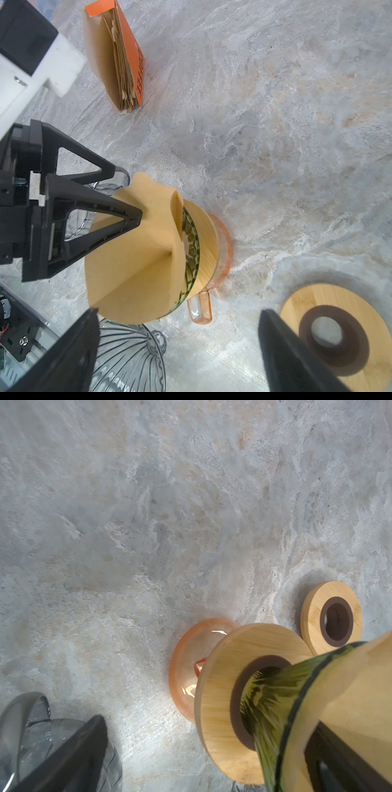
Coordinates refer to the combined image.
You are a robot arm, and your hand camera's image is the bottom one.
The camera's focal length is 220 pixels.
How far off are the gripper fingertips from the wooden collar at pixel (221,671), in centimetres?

Approx. 4.6 cm

